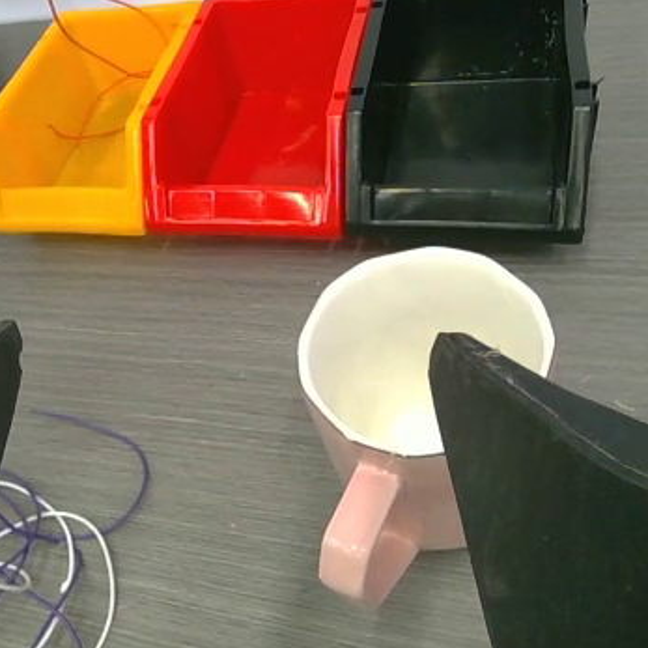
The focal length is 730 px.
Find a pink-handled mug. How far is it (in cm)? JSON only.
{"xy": [370, 331], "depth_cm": 27.6}
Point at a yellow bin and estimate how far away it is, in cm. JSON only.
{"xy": [58, 163], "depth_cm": 54.3}
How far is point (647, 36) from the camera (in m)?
0.491
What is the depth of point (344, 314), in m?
0.268
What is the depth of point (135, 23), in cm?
53.2
